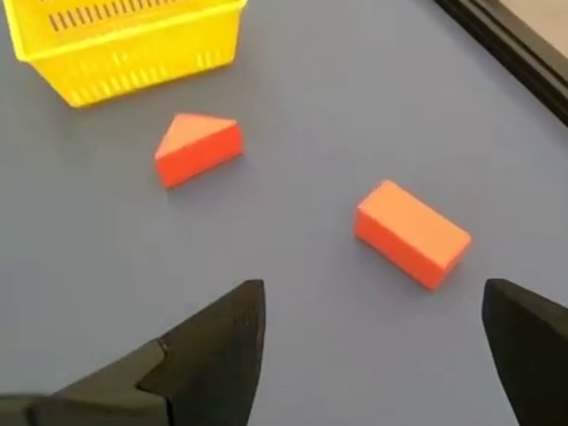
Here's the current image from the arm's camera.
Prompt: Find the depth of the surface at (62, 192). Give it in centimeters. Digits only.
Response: 31.8

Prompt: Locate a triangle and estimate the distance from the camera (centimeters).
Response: (198, 146), 30.5 cm

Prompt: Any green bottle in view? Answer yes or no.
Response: no

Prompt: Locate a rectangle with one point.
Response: (412, 233)

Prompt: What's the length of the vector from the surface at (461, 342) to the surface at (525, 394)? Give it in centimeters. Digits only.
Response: 18.3

